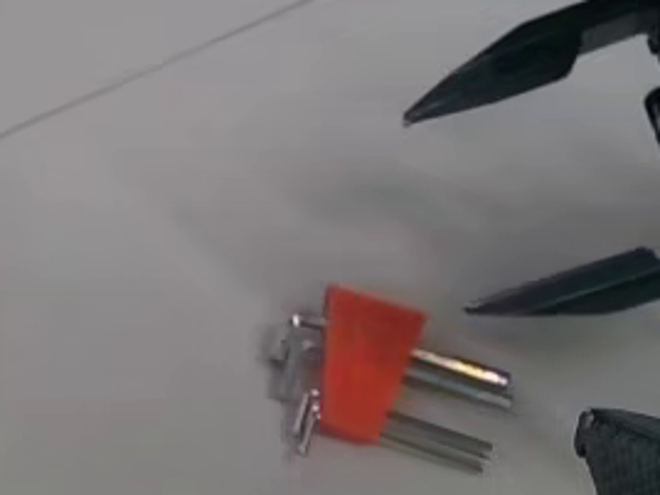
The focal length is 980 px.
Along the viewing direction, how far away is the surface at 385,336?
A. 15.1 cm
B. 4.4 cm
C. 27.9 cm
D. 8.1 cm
C
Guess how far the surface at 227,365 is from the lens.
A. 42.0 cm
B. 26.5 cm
B
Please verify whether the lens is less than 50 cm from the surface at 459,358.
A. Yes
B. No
A
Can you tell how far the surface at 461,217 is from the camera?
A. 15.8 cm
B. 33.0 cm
B
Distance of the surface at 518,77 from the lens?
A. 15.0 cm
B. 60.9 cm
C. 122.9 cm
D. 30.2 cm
D
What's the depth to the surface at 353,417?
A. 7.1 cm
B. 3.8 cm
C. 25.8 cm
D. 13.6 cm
C
